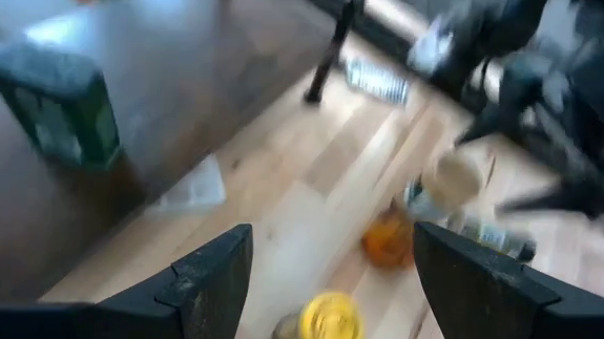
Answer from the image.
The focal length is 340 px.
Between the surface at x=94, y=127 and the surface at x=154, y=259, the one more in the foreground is the surface at x=94, y=127.
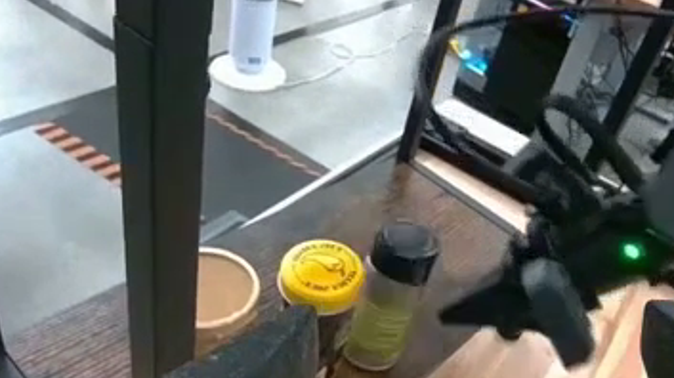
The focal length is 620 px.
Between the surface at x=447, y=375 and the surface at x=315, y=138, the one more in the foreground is the surface at x=447, y=375.
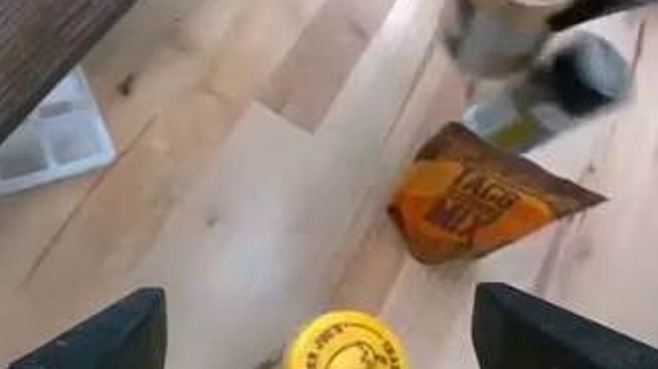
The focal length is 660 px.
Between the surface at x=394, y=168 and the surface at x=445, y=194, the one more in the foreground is the surface at x=445, y=194.
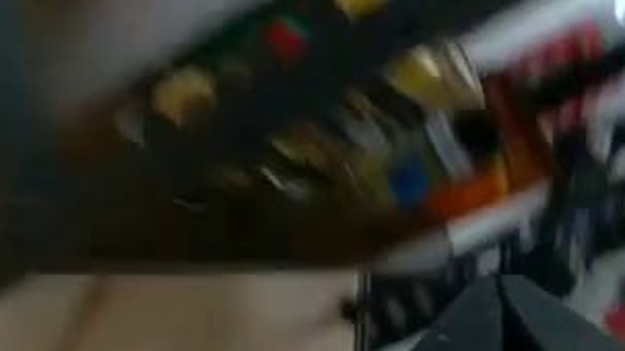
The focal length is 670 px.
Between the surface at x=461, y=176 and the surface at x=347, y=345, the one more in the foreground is the surface at x=461, y=176.
